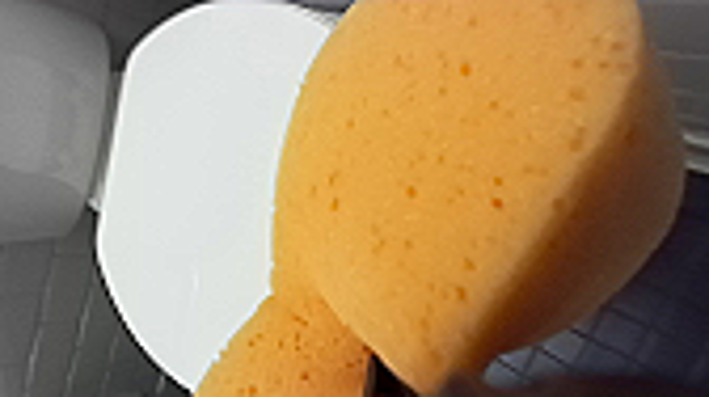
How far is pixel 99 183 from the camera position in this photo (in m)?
0.481

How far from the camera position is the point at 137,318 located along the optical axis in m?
0.397

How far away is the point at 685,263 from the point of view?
0.453 meters

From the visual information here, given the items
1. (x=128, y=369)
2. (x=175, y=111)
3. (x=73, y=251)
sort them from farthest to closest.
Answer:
(x=128, y=369), (x=73, y=251), (x=175, y=111)

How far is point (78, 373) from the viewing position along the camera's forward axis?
2.736 feet

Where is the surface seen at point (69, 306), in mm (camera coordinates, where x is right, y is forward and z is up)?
(-579, 771, -220)

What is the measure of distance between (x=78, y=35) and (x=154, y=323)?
39.5 centimetres

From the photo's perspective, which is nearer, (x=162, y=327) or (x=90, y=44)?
(x=162, y=327)

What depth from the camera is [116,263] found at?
43.3cm

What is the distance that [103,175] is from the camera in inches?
18.79

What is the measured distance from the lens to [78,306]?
2.567ft

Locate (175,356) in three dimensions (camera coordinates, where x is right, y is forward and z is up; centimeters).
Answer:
(-16.7, 36.1, -15.3)

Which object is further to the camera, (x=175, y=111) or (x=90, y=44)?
(x=90, y=44)

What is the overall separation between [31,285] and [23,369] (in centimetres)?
19.3

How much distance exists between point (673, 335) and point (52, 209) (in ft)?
2.594

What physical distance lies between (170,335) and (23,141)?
293mm

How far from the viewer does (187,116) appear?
366 mm
